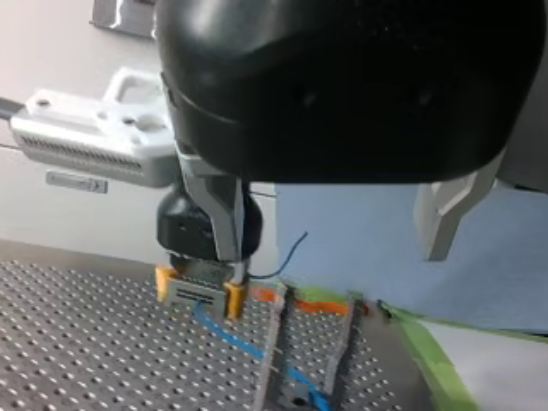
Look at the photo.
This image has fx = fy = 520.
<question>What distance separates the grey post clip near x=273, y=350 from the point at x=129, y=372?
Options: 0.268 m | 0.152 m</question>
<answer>0.268 m</answer>
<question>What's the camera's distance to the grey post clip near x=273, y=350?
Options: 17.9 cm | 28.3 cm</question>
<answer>17.9 cm</answer>
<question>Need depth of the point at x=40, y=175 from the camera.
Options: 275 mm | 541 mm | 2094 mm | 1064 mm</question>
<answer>1064 mm</answer>
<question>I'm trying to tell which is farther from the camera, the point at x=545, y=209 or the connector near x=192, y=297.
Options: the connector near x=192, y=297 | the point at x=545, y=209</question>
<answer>the point at x=545, y=209</answer>
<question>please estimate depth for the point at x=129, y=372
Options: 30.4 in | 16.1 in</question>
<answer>16.1 in</answer>
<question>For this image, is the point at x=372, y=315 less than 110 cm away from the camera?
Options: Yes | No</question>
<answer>Yes</answer>
